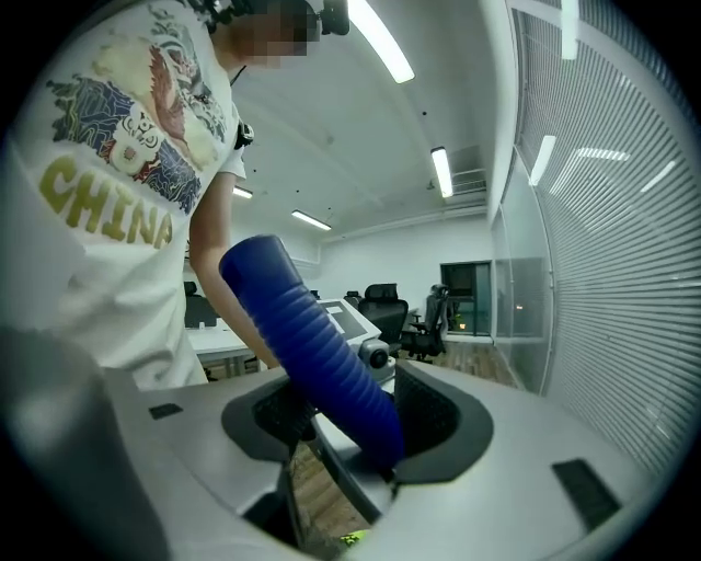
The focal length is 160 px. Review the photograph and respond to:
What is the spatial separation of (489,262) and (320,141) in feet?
13.943

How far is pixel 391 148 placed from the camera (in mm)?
2450

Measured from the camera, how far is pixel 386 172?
307.6 cm

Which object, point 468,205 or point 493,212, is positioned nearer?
point 493,212

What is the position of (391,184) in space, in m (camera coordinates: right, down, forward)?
(0.852, -2.306, 3.454)

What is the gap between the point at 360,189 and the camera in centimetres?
348.9

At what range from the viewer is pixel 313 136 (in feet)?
7.106

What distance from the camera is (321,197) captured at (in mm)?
3931

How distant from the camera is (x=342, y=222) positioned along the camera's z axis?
207.03 inches

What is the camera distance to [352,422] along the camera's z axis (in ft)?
0.214

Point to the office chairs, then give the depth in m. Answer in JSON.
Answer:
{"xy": [385, 306], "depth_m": 1.551}

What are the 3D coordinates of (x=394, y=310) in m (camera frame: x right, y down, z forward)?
(0.365, 0.241, 1.474)

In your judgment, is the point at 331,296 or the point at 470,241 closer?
the point at 470,241

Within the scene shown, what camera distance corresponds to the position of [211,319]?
114.0 centimetres

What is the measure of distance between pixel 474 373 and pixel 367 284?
3.378 meters

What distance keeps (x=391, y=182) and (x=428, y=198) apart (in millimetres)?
1148

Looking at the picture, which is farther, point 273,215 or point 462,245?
point 273,215

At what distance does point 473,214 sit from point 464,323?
268.5cm
